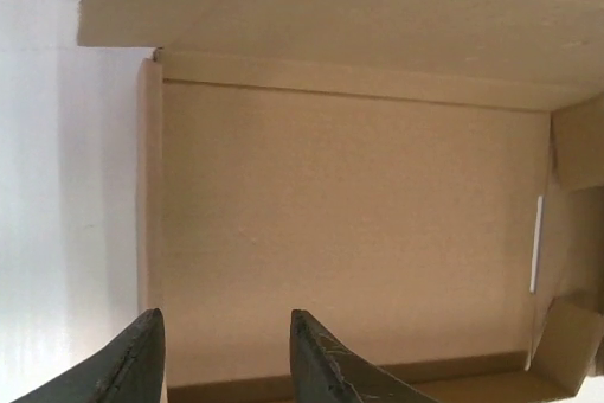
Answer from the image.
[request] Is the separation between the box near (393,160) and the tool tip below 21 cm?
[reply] Yes.
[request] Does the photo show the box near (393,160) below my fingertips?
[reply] No.
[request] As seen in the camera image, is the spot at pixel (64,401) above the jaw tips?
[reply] No.
